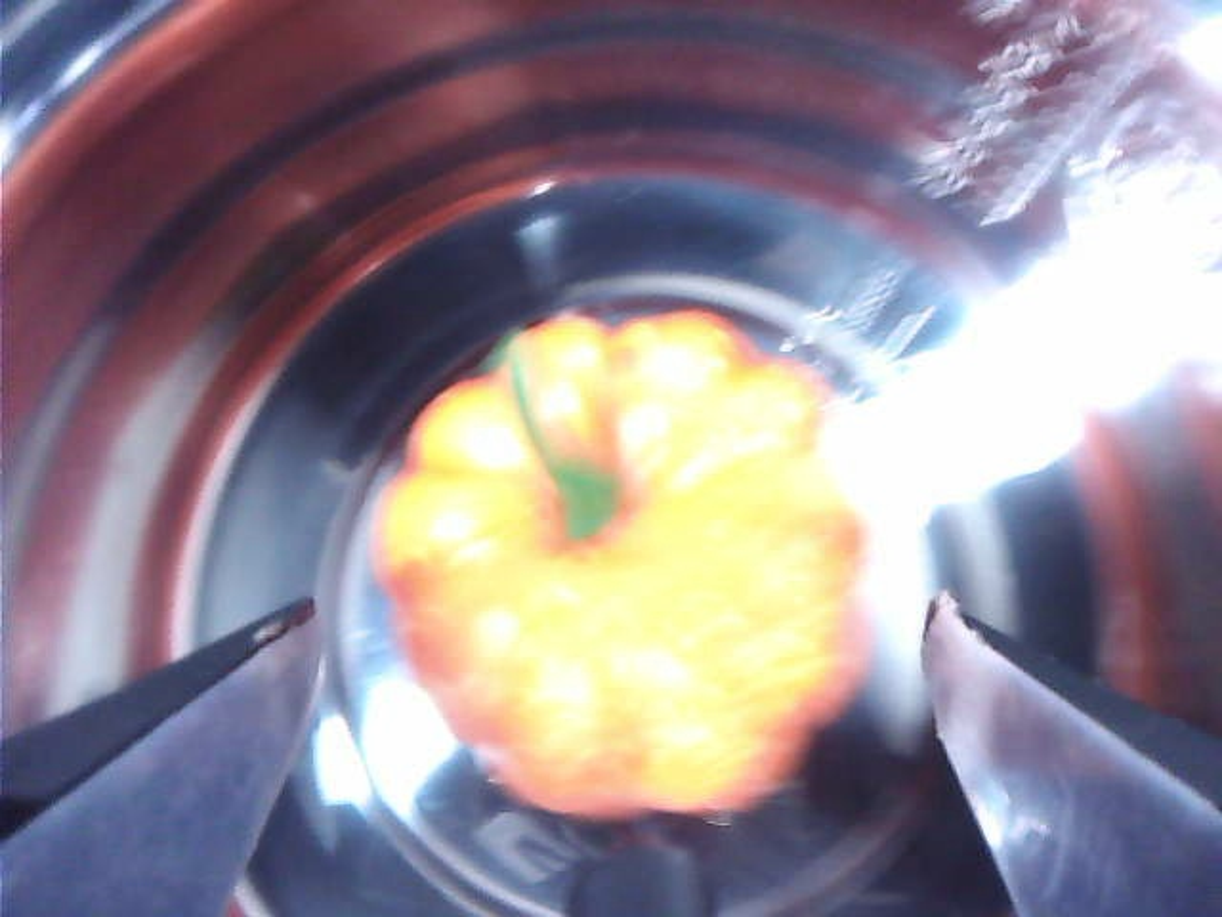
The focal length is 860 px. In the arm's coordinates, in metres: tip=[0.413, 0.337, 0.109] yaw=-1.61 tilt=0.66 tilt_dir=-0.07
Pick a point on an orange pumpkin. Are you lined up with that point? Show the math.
Orange pumpkin: at (621, 562)
Going straight down, the gripper lands at: (625, 621)
Offset right in the picture ~ -0.001 m
Offset up in the picture ~ 0.007 m
Picture right, in the arm's axes = (cos(yaw), sin(yaw)) = (cos(-1.61), sin(-1.61)) = (-0.039, -0.999)
Picture up, in the arm's axes = (-sin(yaw), cos(yaw)) = (0.999, -0.039)
Move = offset right * picture right + offset up * picture up = -0.001 * (-0.039, -0.999) + 0.007 * (0.999, -0.039) = (0.007, 0.001) m
Goal = tip + move = (0.413, 0.337) + (0.007, 0.001) = (0.420, 0.338) m
Length of the move = sqrt(0.007**2 + 0.001**2) = 0.007 m
Lined up (within 0.02 m)? 0.007 < 0.02, so yes
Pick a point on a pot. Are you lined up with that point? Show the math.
Pot: at (172, 381)
Going straight down, the gripper lands at: (625, 621)
Offset right in the picture ~ -0.087 m
Offset up in the picture ~ 0.047 m
Picture right, in the arm's axes = (cos(yaw), sin(yaw)) = (cos(-1.61), sin(-1.61)) = (-0.039, -0.999)
Picture up, in the arm's axes = (-sin(yaw), cos(yaw)) = (0.999, -0.039)
Move = offset right * picture right + offset up * picture up = -0.087 * (-0.039, -0.999) + 0.047 * (0.999, -0.039) = (0.050, 0.085) m
Goal = tip + move = (0.413, 0.337) + (0.050, 0.085) = (0.463, 0.422) m
Length of the move = sqrt(0.050**2 + 0.085**2) = 0.099 m
Lined up (within 0.02 m)? 0.099 >= 0.02, so no
